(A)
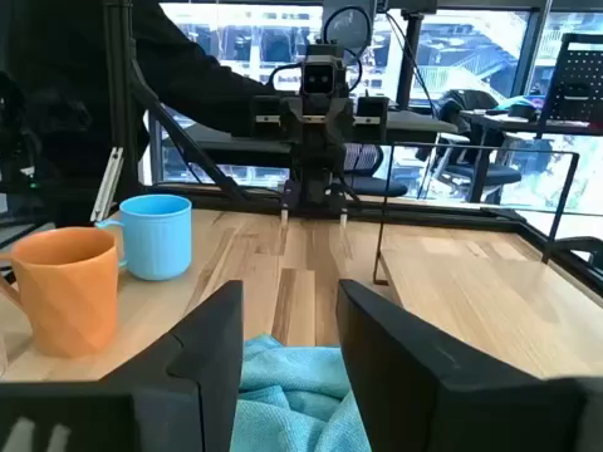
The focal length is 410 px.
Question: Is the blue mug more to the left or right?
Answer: left

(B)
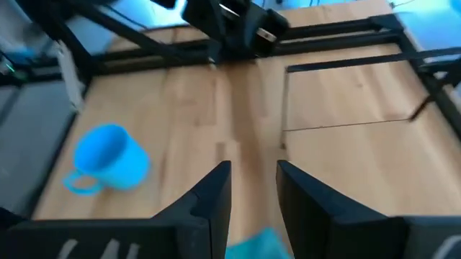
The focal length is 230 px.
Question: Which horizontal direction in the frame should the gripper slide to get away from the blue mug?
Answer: right

